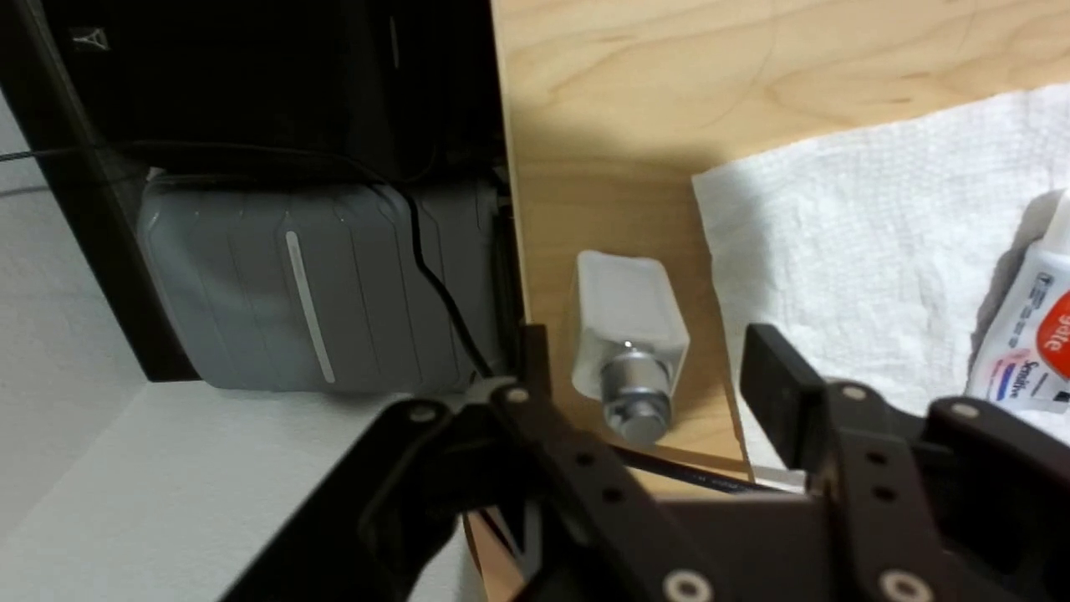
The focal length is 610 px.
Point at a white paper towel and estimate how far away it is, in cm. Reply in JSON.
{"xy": [853, 226], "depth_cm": 21.0}
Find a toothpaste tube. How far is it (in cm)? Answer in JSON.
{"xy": [1032, 334], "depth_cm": 21.7}
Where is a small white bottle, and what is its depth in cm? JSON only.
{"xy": [631, 302], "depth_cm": 18.9}
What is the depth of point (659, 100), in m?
0.191
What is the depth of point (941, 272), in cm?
21.7
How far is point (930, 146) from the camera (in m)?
0.193
